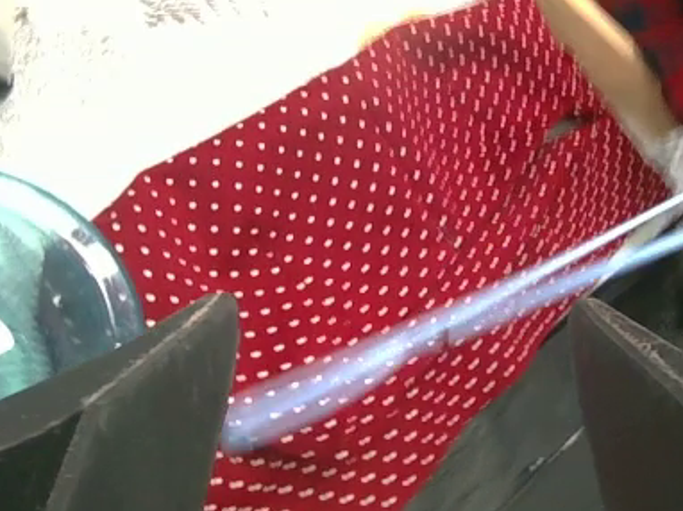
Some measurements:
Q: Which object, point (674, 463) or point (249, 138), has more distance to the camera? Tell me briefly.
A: That would be point (249, 138).
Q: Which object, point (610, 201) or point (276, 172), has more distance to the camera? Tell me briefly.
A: That would be point (610, 201).
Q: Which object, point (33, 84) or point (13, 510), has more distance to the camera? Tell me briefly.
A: That would be point (33, 84).
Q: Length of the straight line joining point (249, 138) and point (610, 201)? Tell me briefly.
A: That's roughly 29.0cm.
